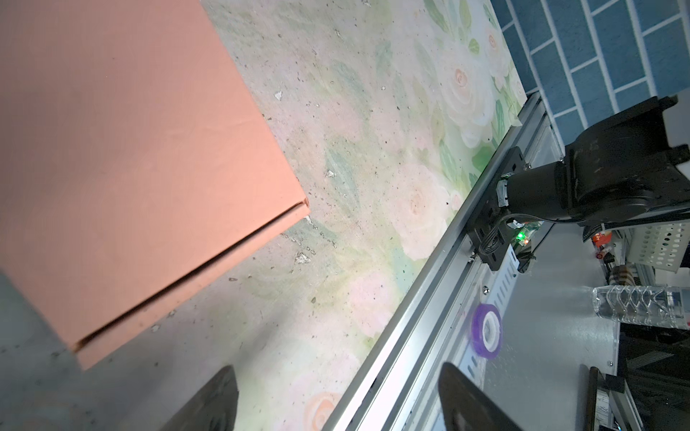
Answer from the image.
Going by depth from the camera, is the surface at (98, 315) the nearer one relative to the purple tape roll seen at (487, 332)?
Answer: Yes
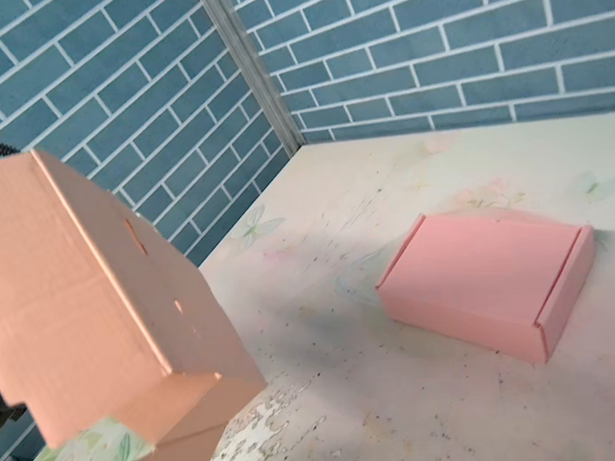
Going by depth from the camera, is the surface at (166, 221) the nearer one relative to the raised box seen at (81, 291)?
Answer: No
